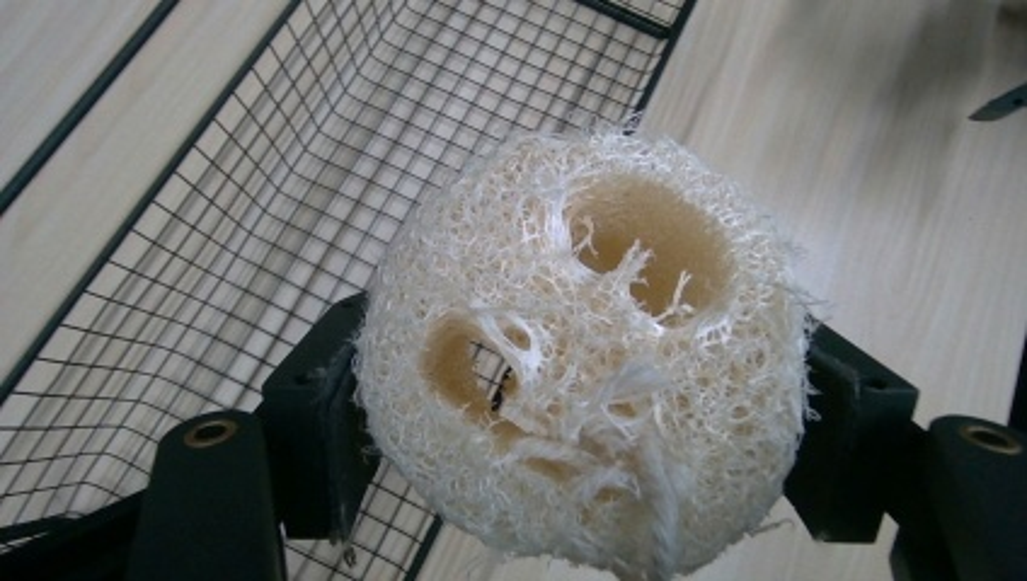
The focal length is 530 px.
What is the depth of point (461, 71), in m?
0.296
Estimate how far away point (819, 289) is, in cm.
27.7
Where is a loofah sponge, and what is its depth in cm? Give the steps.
Pixel: (582, 279)
Edges: (372, 300), (805, 394)
Size in pixels = √((805 − 372)² + (394 − 300)²) = 443 px
Physical size ≈ 5.8 cm
Depth = focal length × physical size ÷ size in pixels = 530 × 5.8 ÷ 443 = 6.9 cm
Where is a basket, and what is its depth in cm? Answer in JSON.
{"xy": [379, 90], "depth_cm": 29.0}
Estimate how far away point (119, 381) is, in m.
0.244
